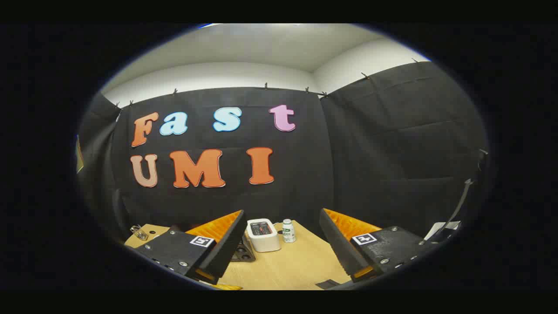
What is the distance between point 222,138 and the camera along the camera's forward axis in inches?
25.38

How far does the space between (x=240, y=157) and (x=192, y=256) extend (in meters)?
0.663

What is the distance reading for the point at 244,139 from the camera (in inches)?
26.26

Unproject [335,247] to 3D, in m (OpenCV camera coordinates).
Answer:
(0.073, 0.068, 0.071)

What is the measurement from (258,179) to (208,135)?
1.440 ft

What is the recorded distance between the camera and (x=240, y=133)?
25.90 inches

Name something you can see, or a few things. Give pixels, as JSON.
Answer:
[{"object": "black cloth wall", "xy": [305, 174]}, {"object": "light wooden table", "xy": [292, 266]}, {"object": "small white toaster oven", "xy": [263, 235]}, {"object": "small white bottle", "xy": [288, 230]}]

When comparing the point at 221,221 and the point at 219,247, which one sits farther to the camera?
the point at 221,221

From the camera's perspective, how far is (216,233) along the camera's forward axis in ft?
0.292

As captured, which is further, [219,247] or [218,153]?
[218,153]

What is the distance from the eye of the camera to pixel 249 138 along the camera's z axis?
67.1cm

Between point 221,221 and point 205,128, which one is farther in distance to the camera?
point 205,128

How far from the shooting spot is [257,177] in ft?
2.311

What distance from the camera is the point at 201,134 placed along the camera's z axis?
24.07 inches

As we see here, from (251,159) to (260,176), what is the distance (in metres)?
0.121

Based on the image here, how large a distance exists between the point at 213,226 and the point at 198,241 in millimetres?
35

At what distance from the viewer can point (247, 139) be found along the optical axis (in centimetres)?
67.0

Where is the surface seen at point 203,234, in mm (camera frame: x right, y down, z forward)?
(-53, 53, 82)
